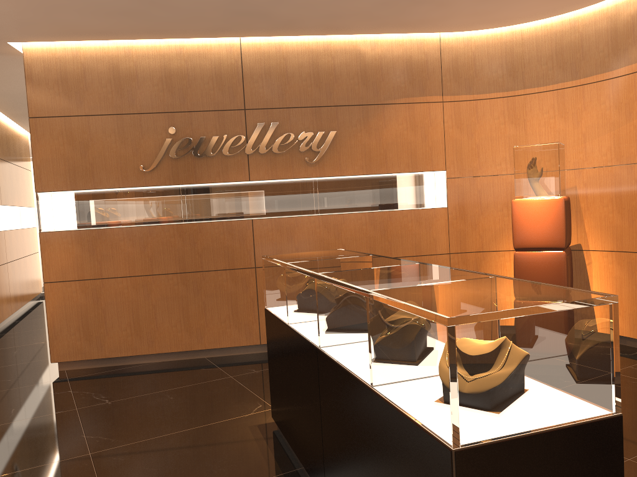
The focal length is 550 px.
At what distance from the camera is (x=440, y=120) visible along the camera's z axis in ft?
19.7

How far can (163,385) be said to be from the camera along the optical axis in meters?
5.03

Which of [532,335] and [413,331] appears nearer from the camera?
[532,335]

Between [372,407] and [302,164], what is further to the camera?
[302,164]

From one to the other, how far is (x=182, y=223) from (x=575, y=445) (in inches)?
185

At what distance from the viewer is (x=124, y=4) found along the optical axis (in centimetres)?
457

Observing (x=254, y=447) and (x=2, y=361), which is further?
(x=2, y=361)

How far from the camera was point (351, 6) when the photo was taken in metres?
4.93

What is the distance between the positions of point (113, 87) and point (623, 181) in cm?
509

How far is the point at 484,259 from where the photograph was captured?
6.11m

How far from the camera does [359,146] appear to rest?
5.92 metres

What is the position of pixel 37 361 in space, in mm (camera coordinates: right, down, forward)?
(-3130, 1376, 6148)

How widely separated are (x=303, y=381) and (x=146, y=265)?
321 centimetres

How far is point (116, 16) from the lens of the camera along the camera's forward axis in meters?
4.83

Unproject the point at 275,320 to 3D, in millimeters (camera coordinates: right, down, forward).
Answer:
(-283, 540, 3611)

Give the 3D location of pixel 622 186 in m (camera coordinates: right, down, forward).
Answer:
(2.90, -0.50, 5.27)

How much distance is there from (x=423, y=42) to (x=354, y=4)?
1.34 metres

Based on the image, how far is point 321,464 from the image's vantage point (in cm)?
282

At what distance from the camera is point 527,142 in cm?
589

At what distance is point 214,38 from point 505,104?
3.16m

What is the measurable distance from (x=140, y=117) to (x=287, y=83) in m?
1.54

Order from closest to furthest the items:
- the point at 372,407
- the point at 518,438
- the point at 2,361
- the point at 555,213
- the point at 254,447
the point at 518,438
the point at 372,407
the point at 254,447
the point at 555,213
the point at 2,361

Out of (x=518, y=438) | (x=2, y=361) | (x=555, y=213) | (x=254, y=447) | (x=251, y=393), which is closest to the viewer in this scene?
(x=518, y=438)
